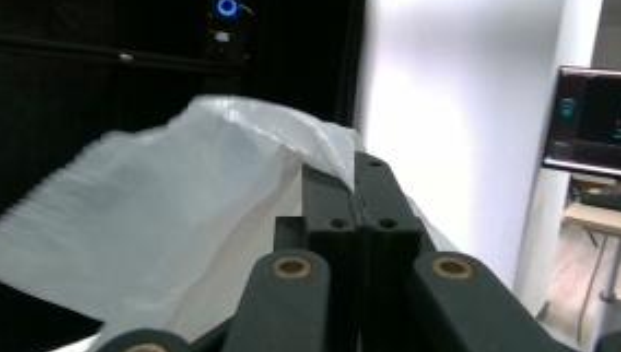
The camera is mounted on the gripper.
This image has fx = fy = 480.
At what distance from the camera does the point at <224, 38> appear? Give it in m. Leave out the unit.
Answer: 1.55
Give me the depth of the point at <359, 33>. Give it in m. Leave out the unit.
Answer: 1.56
Which of these is closer to the viewer: the point at <567, 280> or the point at <29, 132>?
Answer: point at <29, 132>
depth of the point at <558, 27>
Give it in m. Leave out the unit.
Answer: 1.54
Going by depth from the camera, is the point at <184, 101> the nearer one relative to the point at <449, 173>?
Answer: Yes
In the actual world, the point at <29, 132> is how far from the point at <359, 33>? Give it in m. Leave out the unit.
Answer: 1.02
